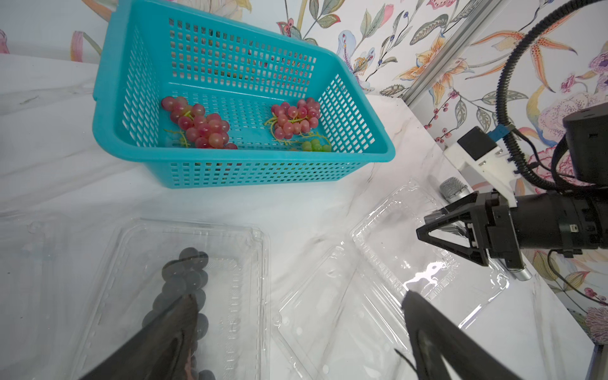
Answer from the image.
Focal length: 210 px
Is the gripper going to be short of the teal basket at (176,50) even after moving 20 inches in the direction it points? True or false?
false
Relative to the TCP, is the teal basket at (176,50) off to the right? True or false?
false
